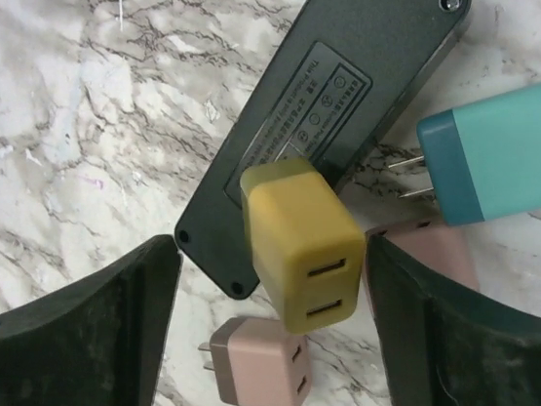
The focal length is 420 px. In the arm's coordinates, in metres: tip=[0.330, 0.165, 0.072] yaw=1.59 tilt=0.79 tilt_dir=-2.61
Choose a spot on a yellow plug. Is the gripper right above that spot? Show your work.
Yellow plug: pixel (305, 246)
Spot straight below the gripper: (271, 243)
Offset right in the picture ≈ 0.022 m
Offset up in the picture ≈ 0.009 m
Picture right, in the arm's axes = (cos(yaw), sin(yaw)) = (cos(1.59), sin(1.59)) = (-0.019, 1.000)
Picture up, in the arm's axes = (-sin(yaw), cos(yaw)) = (-1.000, -0.019)
Move = offset right · picture right + offset up · picture up = 0.022 · (-0.019, 1.000) + 0.009 · (-1.000, -0.019) = (-0.009, 0.022) m
New position = tip + move = (0.330, 0.165) + (-0.009, 0.022) = (0.321, 0.187) m
Length of the move = √((-0.009)² + 0.022²) = 0.024 m
Lined up (within 0.02 m)? 0.024 ≥ 0.02, so no
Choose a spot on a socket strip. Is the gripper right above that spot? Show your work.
Socket strip: pixel (328, 79)
Spot straight below the gripper: (271, 243)
Offset right in the picture ≈ 0.012 m
Offset up in the picture ≈ 0.057 m
Picture right, in the arm's axes = (cos(yaw), sin(yaw)) = (cos(1.59), sin(1.59)) = (-0.019, 1.000)
Picture up, in the arm's axes = (-sin(yaw), cos(yaw)) = (-1.000, -0.019)
Move = offset right · picture right + offset up · picture up = 0.012 · (-0.019, 1.000) + 0.057 · (-1.000, -0.019) = (-0.057, 0.011) m
New position = tip + move = (0.330, 0.165) + (-0.057, 0.011) = (0.273, 0.176) m
Length of the move = √((-0.057)² + 0.011²) = 0.058 m
Lined up (within 0.02 m)? 0.058 ≥ 0.02, so no
